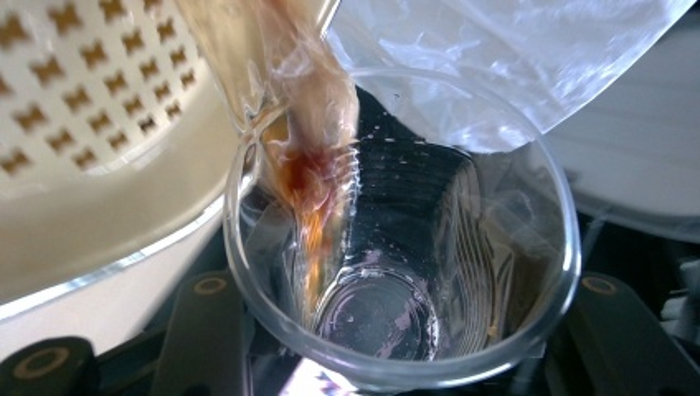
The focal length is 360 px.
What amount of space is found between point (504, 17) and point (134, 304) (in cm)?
43.9

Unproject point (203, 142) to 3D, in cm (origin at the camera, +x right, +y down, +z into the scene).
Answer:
(-13.6, -5.1, 33.5)

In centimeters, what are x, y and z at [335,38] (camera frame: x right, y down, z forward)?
(-0.9, -10.6, 23.9)

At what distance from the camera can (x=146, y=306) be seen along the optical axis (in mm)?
428

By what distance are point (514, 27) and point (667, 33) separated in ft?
0.81

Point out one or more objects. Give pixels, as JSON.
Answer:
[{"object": "clear plastic cup", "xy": [397, 248]}]

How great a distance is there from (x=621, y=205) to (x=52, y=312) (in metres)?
0.46

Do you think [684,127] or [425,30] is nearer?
[425,30]

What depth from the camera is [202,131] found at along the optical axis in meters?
0.32

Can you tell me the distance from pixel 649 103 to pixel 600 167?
68mm

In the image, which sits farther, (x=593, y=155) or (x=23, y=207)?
(x=593, y=155)

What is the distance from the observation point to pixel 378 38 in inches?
8.11

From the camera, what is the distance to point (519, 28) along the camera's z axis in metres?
0.17

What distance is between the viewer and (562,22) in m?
0.16

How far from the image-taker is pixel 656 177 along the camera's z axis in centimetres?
26.8

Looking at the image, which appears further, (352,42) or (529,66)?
(352,42)

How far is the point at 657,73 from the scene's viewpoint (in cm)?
29.7

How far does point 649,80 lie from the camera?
0.979 ft
